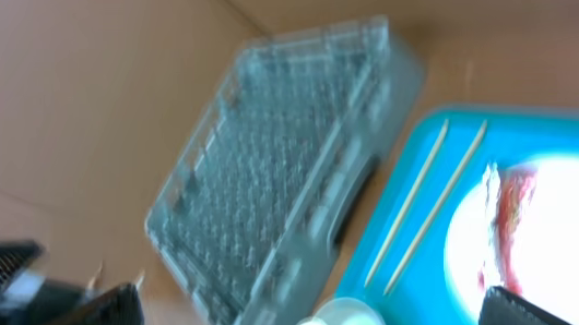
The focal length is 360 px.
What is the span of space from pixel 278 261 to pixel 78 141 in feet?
2.024

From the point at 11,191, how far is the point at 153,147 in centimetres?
29.9

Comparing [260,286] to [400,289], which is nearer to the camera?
[400,289]

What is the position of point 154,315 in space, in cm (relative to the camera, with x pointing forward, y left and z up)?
(81.1, 30.6, -35.0)

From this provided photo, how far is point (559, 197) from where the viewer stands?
32.9cm

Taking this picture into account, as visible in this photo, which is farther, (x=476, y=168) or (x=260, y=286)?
(x=260, y=286)

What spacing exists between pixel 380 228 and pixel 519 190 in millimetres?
175

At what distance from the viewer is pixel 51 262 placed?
2.742 feet

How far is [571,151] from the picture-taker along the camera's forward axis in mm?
344

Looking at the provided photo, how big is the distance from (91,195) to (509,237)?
2.817ft

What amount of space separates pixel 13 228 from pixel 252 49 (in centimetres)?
65.8

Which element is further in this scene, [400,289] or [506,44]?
[506,44]

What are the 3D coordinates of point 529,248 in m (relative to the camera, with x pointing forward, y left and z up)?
(0.330, -0.235, -0.084)

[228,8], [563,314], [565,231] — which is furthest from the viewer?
[228,8]

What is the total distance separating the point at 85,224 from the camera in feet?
2.818

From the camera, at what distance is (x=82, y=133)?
2.718 ft

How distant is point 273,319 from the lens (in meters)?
0.466

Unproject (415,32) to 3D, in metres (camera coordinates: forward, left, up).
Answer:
(0.602, -0.217, 0.224)

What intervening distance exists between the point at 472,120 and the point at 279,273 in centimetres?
31.7

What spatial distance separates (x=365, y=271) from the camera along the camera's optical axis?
0.458 m

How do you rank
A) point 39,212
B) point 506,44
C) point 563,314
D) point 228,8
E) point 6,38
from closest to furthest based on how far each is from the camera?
point 563,314
point 506,44
point 6,38
point 39,212
point 228,8

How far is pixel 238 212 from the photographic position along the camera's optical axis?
0.703m

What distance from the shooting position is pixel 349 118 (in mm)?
485
